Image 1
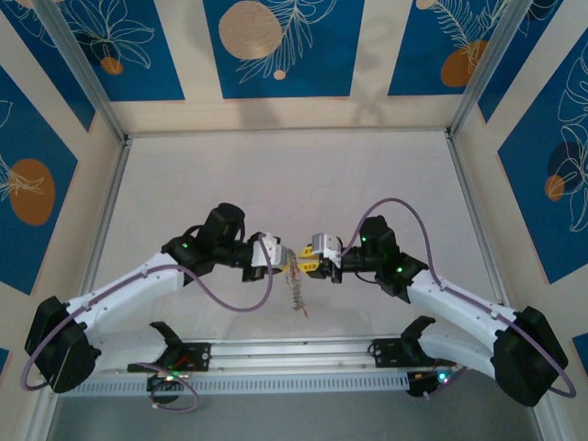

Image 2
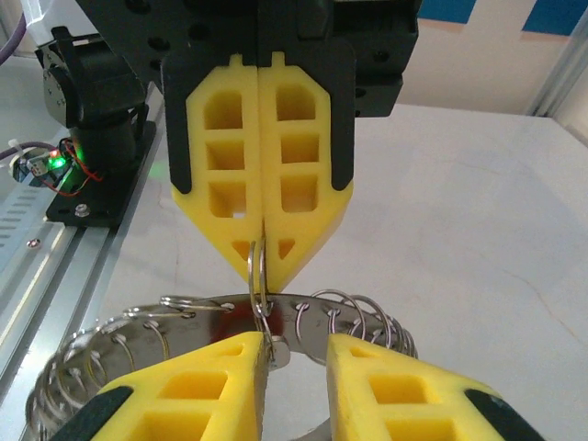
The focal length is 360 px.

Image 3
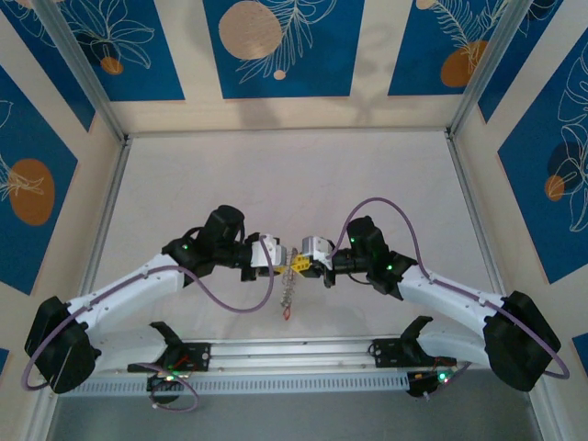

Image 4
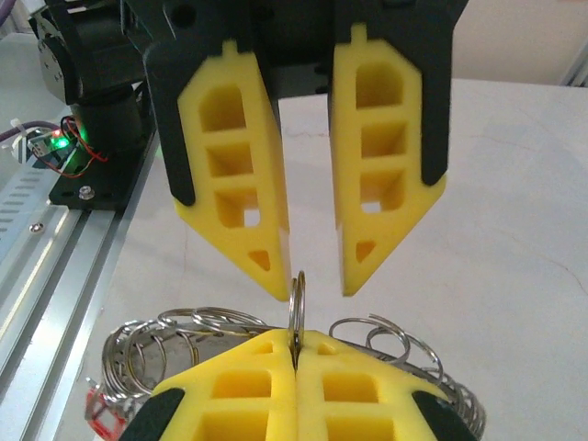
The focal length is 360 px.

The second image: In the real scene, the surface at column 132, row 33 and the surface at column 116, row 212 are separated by 287 millimeters, point to point.
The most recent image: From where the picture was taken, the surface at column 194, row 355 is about 241 millimeters away.
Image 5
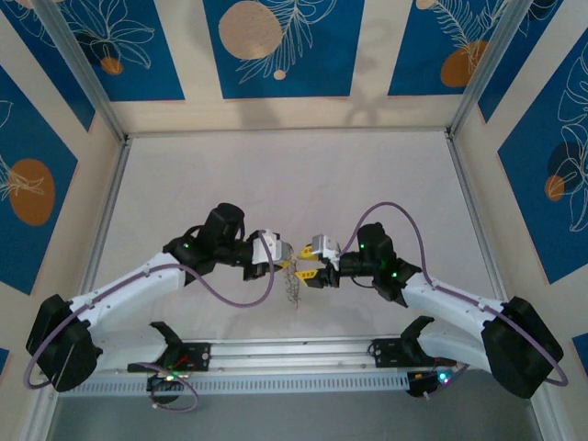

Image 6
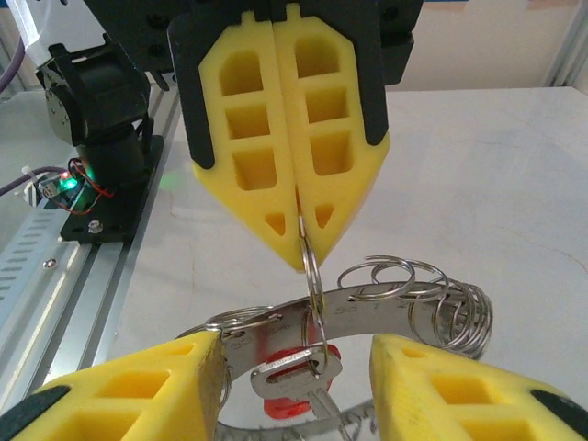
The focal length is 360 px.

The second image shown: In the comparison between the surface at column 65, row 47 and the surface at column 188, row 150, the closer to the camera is the surface at column 188, row 150.
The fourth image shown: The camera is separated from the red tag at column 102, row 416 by 213 millimeters.
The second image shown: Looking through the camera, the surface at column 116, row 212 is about 358 millimeters away.
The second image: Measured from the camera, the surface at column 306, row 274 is 342 millimeters away.
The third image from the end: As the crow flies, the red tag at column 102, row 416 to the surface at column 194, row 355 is 61 millimeters.
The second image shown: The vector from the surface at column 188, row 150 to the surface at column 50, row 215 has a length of 320 millimeters.
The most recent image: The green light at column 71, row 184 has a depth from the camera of 389 millimeters.
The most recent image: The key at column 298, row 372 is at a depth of 112 millimeters.
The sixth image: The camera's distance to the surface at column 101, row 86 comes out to 314 millimeters.
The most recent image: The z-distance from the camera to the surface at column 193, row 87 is 90 millimeters.
